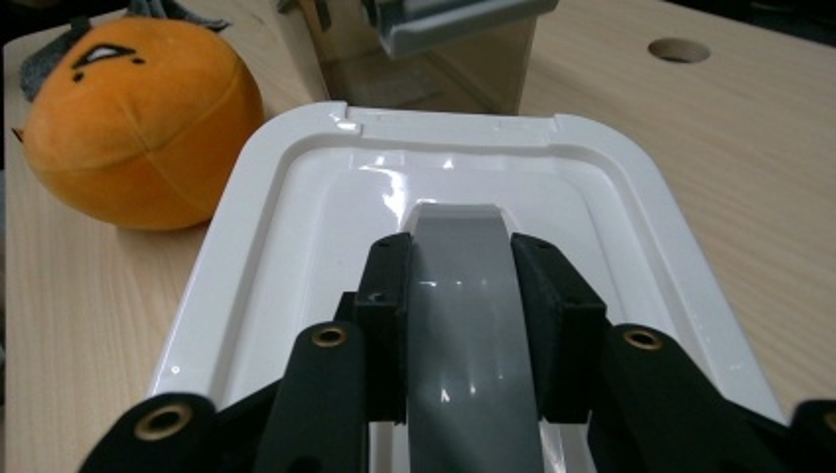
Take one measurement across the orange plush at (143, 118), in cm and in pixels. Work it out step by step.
True span ~ 12.1 cm
Endpoints: (91, 216), (194, 26)
Span in the image = sqrt((194 - 91)**2 + (216 - 26)**2) = 216 px
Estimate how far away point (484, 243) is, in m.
0.09
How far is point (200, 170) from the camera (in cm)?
22.7
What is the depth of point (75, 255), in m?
0.27
